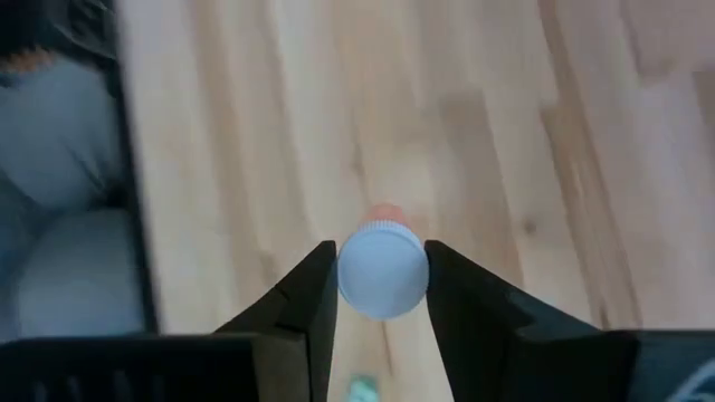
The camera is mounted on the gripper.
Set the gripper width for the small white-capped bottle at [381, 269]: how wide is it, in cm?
I'd estimate 2.6 cm.
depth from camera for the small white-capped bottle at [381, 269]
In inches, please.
Roughly 3.9 in.
